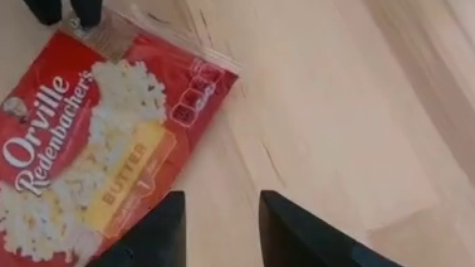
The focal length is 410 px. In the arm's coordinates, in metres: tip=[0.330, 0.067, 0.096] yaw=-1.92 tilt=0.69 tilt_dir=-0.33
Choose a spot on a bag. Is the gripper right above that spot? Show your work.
Bag: at (103, 33)
Spot straight below the gripper: (213, 239)
Gap right in the picture ≈ -0.064 m
Gap up in the picture ≈ 0.120 m
Picture right, in the arm's axes = (cos(yaw), sin(yaw)) = (cos(-1.92), sin(-1.92)) = (-0.342, -0.940)
Picture up, in the arm's axes = (-sin(yaw), cos(yaw)) = (0.940, -0.342)
Move = gap right · picture right + gap up · picture up = -0.064 · (-0.342, -0.940) + 0.120 · (0.940, -0.342) = (0.135, 0.019) m
Target = tip + move = (0.330, 0.067) + (0.135, 0.019) = (0.465, 0.086) m
Distance to move = √(0.135² + 0.019²) = 0.136 m
Lined up (within 0.02 m)? 0.136 ≥ 0.02, so no
